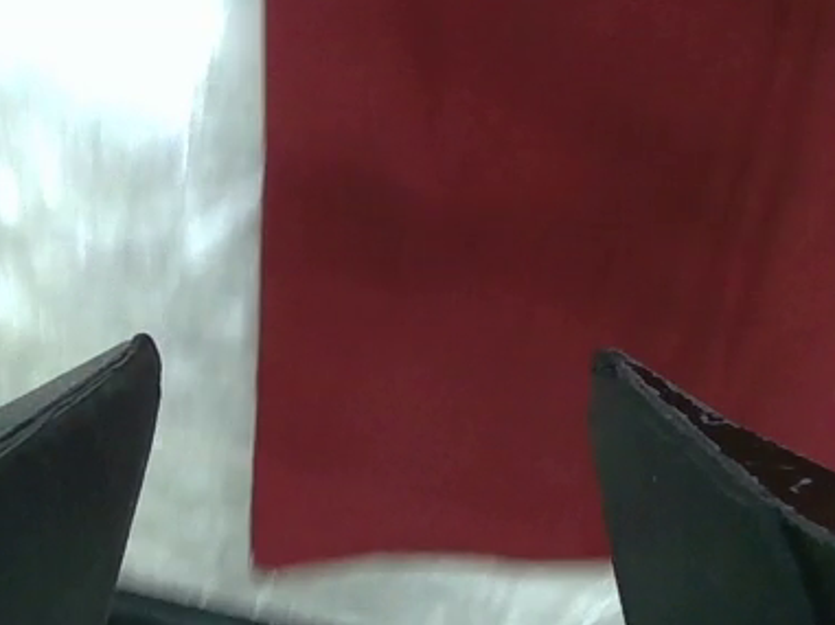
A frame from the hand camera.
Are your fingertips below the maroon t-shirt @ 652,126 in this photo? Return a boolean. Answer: True
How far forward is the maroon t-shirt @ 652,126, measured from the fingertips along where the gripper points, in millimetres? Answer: 70
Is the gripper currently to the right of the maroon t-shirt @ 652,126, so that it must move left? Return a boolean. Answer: False
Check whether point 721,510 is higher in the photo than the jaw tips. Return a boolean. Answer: False
